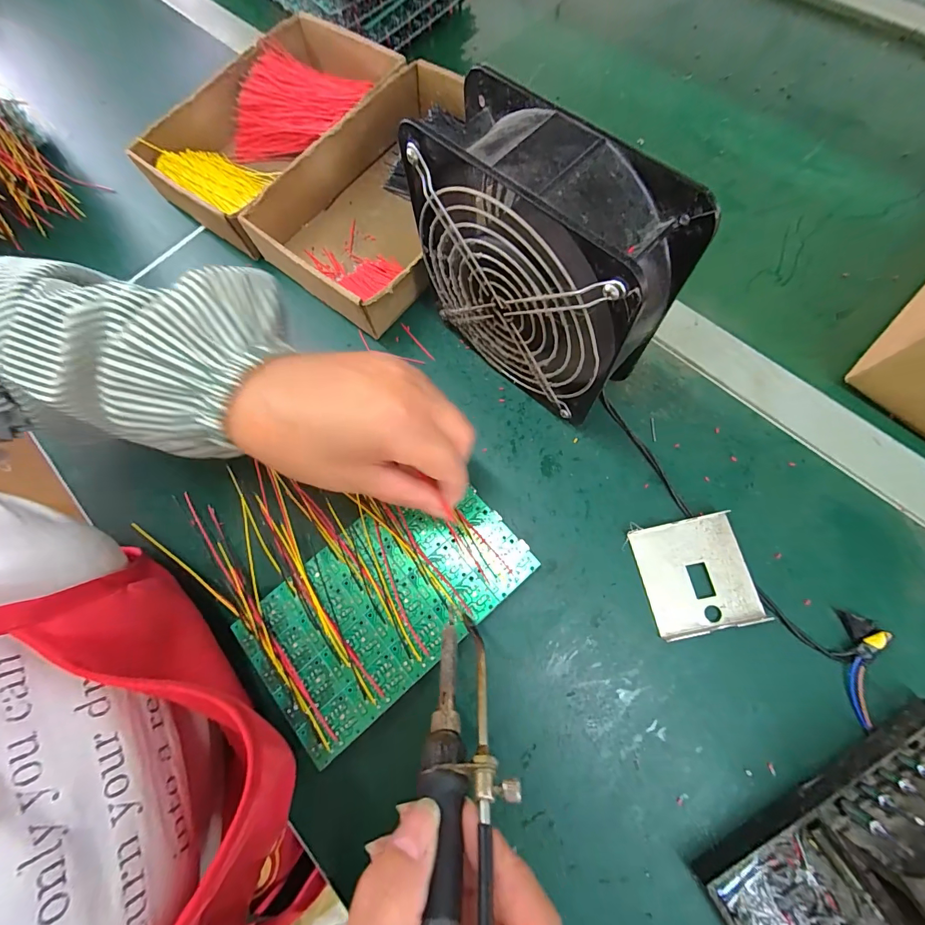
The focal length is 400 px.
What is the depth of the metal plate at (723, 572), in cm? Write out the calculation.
Edges: (680, 520), (717, 631)
Real size ≈ 7.5 cm
Size in the image = sqrt((717 - 680)^2 + (631 - 520)^2) = 117 px
Distance from the camera = focal length * real size / size in the image = 400 * 7.5 / 117 = 25.6 cm
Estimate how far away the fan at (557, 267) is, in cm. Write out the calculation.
Edges: (397, 134), (673, 303)
Real size ≈ 19.8 cm
Size in the image = sqrt((673 - 397)^2 + (303 - 134)^2) = 324 px
Distance from the camera = focal length * real size / size in the image = 400 * 19.8 / 324 = 24.4 cm
